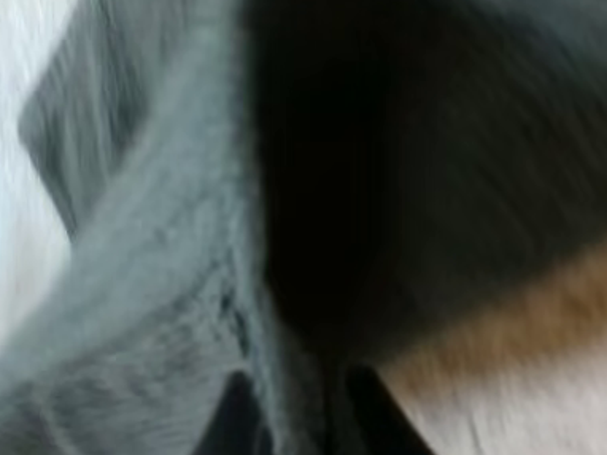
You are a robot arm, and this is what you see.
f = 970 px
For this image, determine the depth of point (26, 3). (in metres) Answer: ~0.348m
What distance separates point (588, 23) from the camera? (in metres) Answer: ~0.175m
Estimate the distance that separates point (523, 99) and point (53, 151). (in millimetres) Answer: ~210mm
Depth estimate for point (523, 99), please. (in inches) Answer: ~7.5in
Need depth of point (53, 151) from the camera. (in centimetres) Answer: ~35.2cm
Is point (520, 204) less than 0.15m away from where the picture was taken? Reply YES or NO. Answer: NO
